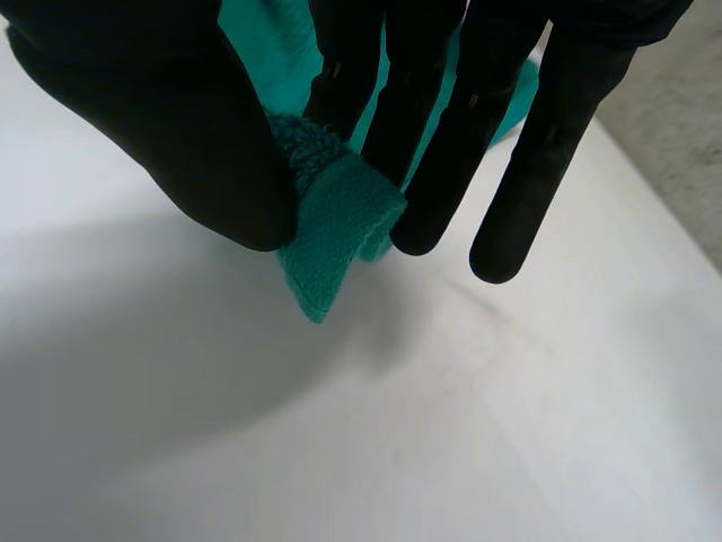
**Question:** The spot at [279, 298] is how far from the white table at [451, 430]? [centimeters]
**Answer:** 8.4

**Question:** From the camera, how far is the white table at [451, 430]? [centimeters]
**Answer:** 17.3

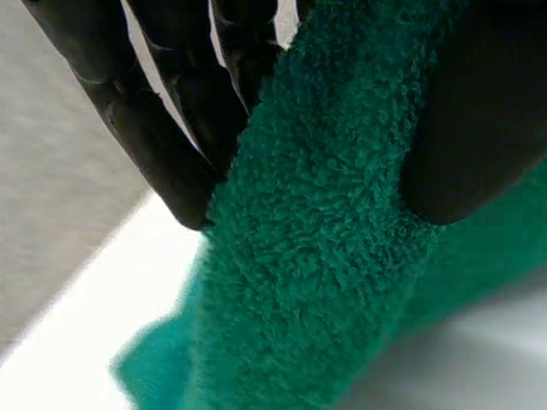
**Question:** The spot at [56, 109] is how far from the spot at [62, 210]? [centimeters]
**Answer:** 10.6

**Question:** From the camera, how far is the spot at [62, 210]? [centimeters]
**Answer:** 52.0

